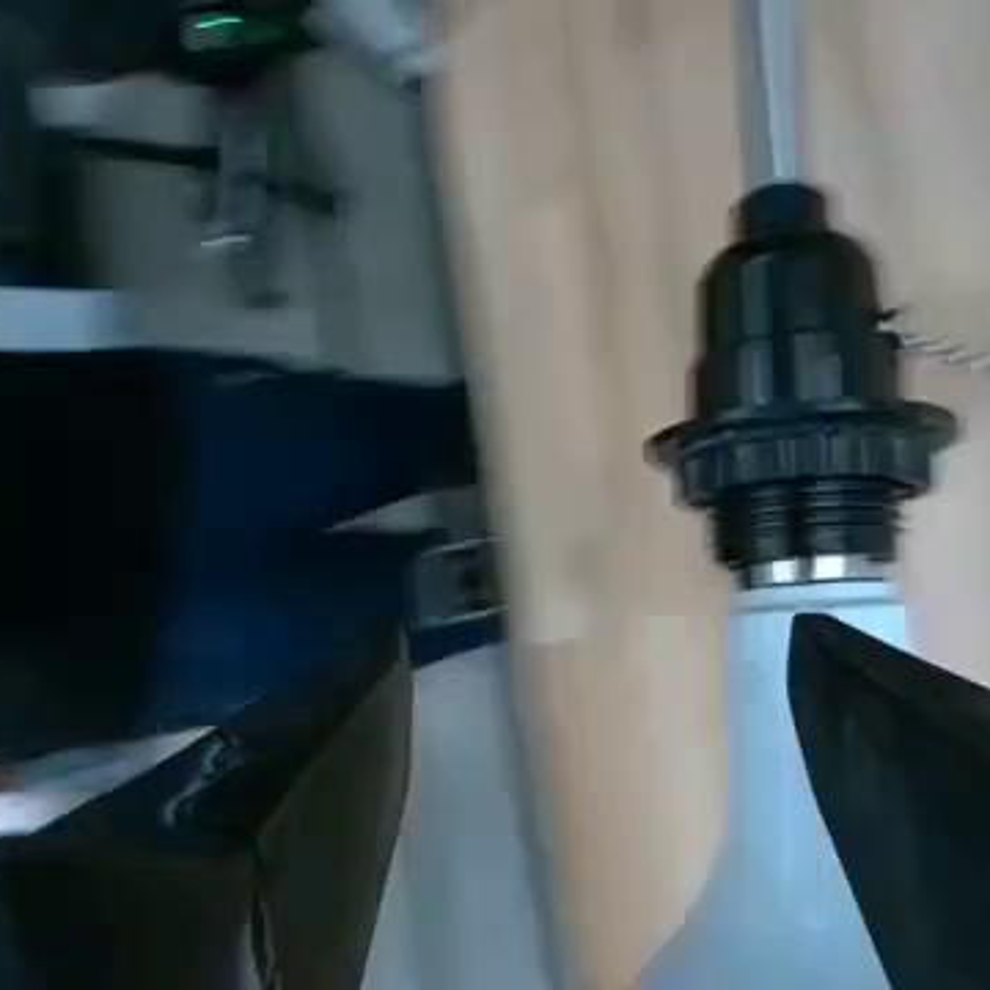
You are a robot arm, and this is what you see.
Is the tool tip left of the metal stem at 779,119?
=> Yes
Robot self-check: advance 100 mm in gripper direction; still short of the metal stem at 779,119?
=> Yes
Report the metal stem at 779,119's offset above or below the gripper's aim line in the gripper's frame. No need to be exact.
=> 74 mm up
